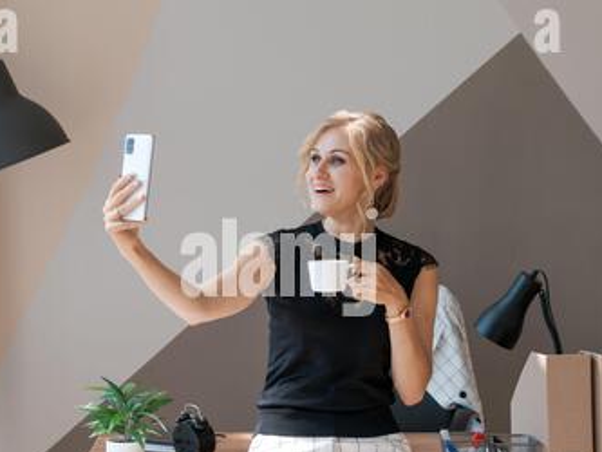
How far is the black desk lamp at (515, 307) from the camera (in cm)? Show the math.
Edge pixels: (475, 327), (557, 327)
True size ≈ 18.9 cm
Size in the image = 557 − 475 = 82 px
Focal length ≈ 980 px
Distance = focal length × true size ÷ size in the image = 980 × 18.9 ÷ 82 = 225.9 cm
